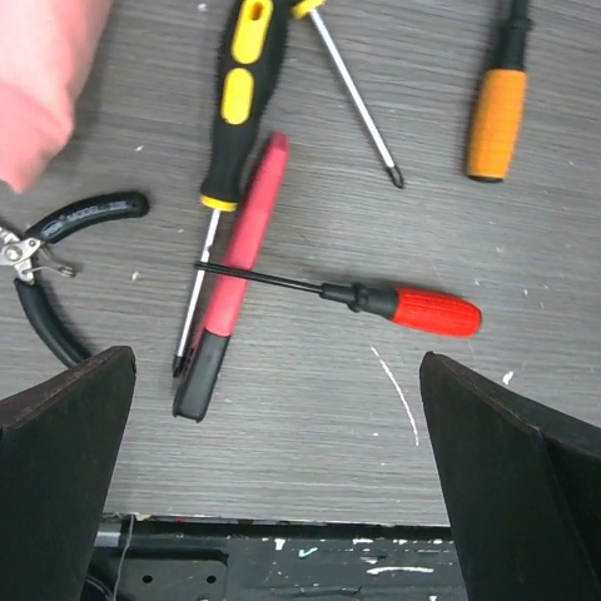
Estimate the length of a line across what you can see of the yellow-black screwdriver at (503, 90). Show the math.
Physical size: about 2.2 cm
Edge pixels: (481, 86), (525, 95)
Size in the image = sqrt((525 - 481)^2 + (95 - 86)^2) = 45 px
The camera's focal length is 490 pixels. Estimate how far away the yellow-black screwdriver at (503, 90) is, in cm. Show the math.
Depth = focal length * physical size / size in the image = 490 * 2.2 / 45 = 24.0 cm
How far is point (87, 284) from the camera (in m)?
0.258
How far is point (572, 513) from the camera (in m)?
0.072
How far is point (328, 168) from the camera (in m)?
0.260
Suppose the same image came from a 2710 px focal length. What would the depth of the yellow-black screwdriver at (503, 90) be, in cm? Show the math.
Depth = focal length * physical size / size in the image = 2710 * 2.2 / 45 = 132.5 cm
